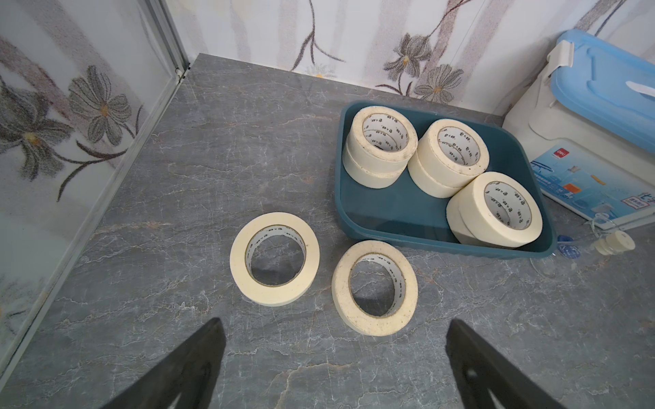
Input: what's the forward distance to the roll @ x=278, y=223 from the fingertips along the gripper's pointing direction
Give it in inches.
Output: 8.4 inches
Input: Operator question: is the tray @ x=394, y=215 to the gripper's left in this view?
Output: nope
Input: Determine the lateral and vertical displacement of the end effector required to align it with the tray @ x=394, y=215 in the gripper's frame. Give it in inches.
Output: right: 4.2 inches and down: 4.4 inches
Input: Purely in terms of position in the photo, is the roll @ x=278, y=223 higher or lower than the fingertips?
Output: higher
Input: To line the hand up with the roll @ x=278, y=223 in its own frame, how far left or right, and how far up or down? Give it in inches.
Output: left: 3.0 inches and down: 3.3 inches
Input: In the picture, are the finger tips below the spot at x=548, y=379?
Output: nope
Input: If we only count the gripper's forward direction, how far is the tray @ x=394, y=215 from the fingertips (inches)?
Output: 11.2 inches
